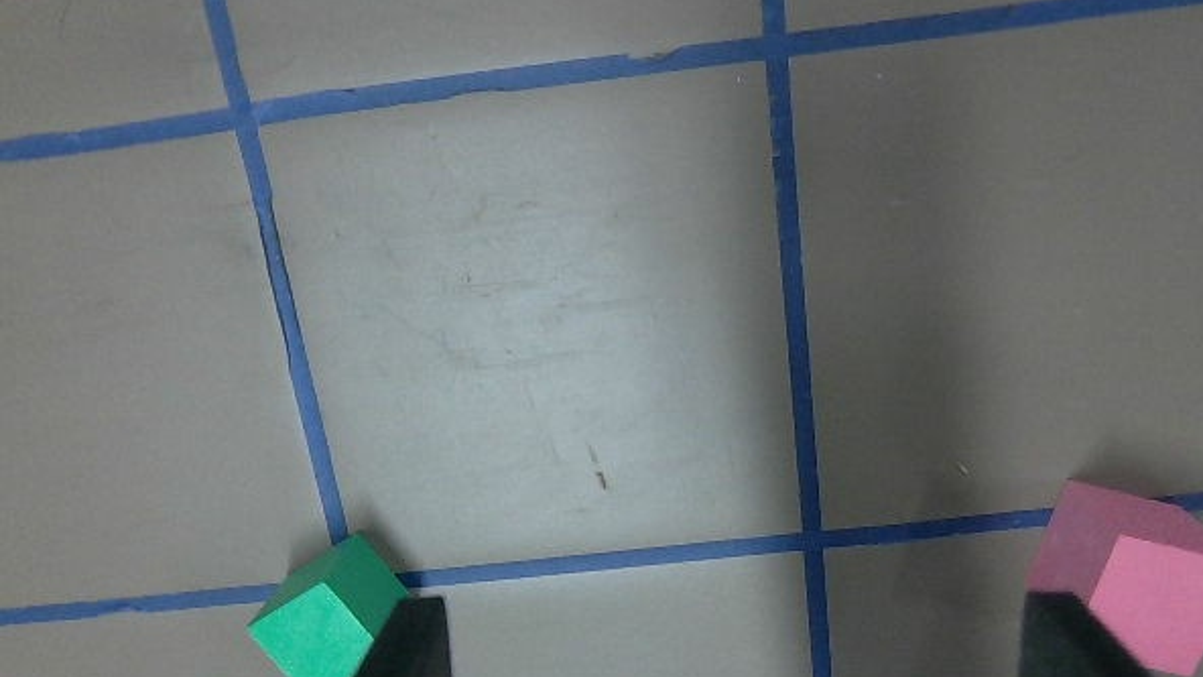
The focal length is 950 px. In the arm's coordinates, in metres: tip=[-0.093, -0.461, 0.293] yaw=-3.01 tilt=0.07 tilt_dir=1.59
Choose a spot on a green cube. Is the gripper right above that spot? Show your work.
Green cube: pixel (318, 625)
Where the gripper would land: (708, 286)
Error right in the image: about -0.182 m
Error up in the image: about -0.147 m
Image right, in the arm's axes = (cos(yaw), sin(yaw)) = (cos(-3.01), sin(-3.01)) = (-0.991, -0.131)
Image up, in the arm's axes = (-sin(yaw), cos(yaw)) = (0.131, -0.991)
Move = error right * image right + error up * image up = -0.182 * (-0.991, -0.131) + (-0.147) * (0.131, -0.991) = (0.161, 0.170) m
New position = tip + move = (-0.093, -0.461) + (0.161, 0.170) = (0.068, -0.291) m
Length of the move = sqrt(0.161^2 + 0.170^2) = 0.234 m
Lined up (within 0.02 m)? 0.234 >= 0.02, so no
